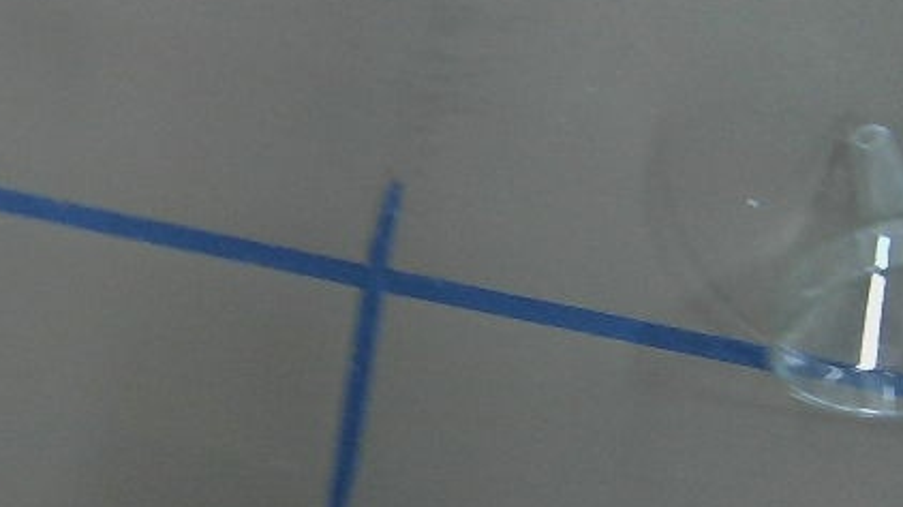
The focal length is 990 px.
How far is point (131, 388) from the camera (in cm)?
41.5
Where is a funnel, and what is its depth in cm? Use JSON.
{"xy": [886, 336], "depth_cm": 41.6}
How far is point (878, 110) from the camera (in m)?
0.426
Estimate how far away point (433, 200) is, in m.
0.422
